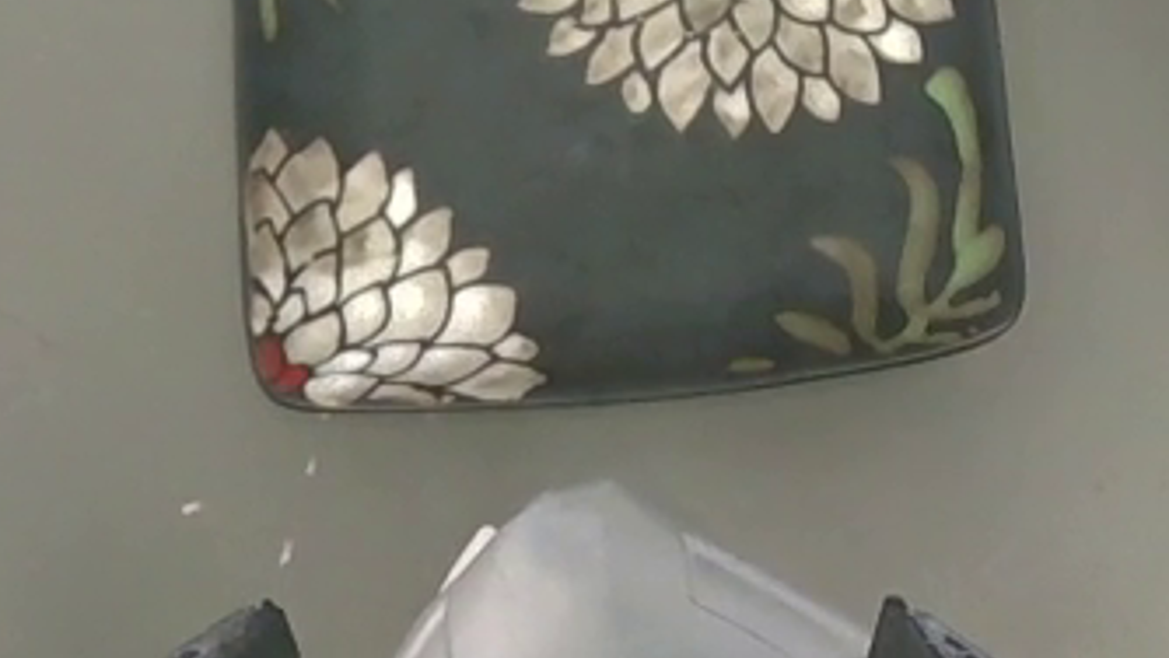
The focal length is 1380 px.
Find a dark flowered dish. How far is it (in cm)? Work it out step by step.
Location: (628, 89)
Edges: (241, 91), (993, 10)
Size in the image = √((993 − 241)² + (91 − 10)²) = 756 px
Actual size ≈ 19.8 cm
Depth = focal length × actual size ÷ size in the image = 1380 × 19.8 ÷ 756 = 36.1 cm
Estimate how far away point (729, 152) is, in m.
0.360
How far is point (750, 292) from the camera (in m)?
0.350
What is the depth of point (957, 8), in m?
0.354
